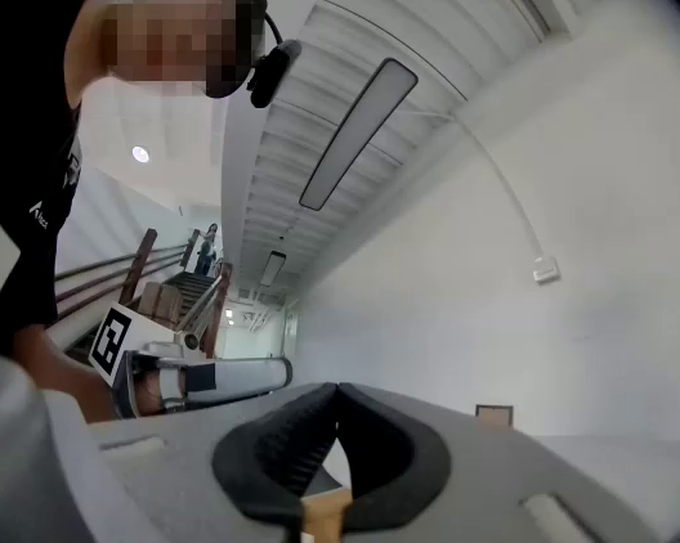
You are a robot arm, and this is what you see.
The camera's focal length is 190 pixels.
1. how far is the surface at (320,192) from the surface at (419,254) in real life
0.97 m
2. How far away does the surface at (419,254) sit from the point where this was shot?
1.29 m
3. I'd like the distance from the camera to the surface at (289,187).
2.11 m
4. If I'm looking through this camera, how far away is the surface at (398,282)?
1.40 m
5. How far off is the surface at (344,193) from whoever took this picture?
2.18 m
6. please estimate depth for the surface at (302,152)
1.72 m
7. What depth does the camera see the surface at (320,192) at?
1.62 m
